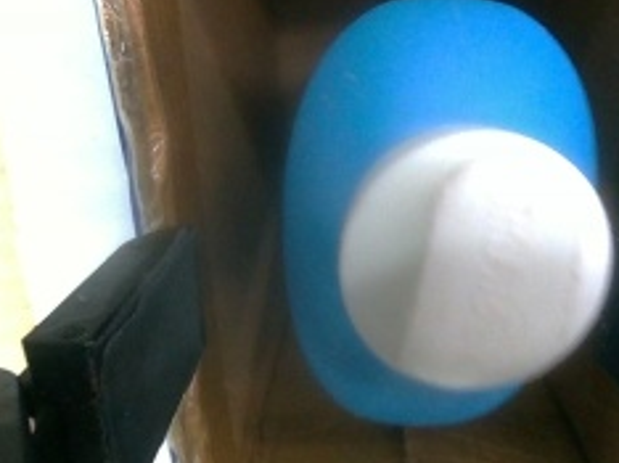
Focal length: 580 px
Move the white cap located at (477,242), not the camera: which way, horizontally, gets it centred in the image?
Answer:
left
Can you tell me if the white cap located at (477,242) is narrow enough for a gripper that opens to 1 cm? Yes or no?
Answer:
no
